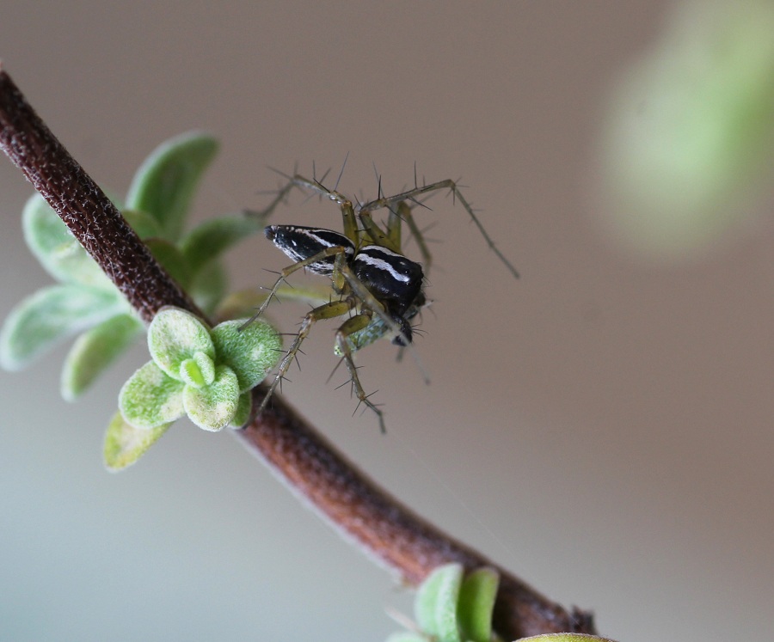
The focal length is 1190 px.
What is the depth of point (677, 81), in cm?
7.5
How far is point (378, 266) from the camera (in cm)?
5.2
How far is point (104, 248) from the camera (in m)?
0.04
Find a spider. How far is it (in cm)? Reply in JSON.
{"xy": [361, 272], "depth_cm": 5.2}
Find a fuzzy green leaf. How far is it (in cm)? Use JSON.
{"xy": [171, 180], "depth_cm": 5.5}
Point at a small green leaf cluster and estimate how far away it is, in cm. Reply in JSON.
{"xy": [189, 380], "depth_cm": 4.5}
